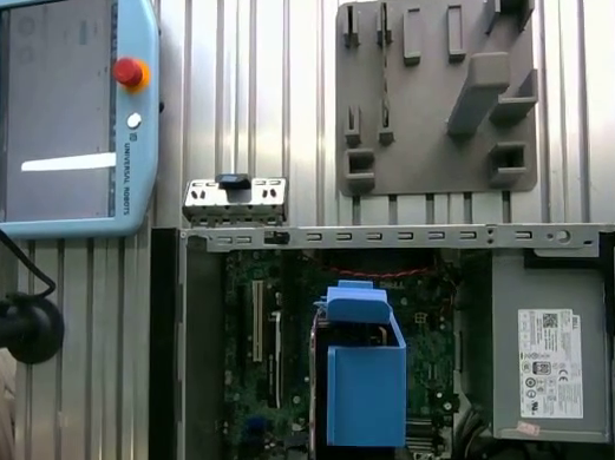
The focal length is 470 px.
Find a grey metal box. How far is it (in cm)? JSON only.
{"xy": [549, 352], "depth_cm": 33.3}
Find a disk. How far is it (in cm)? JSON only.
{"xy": [362, 386], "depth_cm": 12.0}
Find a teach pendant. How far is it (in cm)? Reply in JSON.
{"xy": [65, 110], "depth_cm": 53.5}
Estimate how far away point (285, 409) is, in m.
0.498
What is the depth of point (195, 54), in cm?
55.0
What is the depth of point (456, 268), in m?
0.479
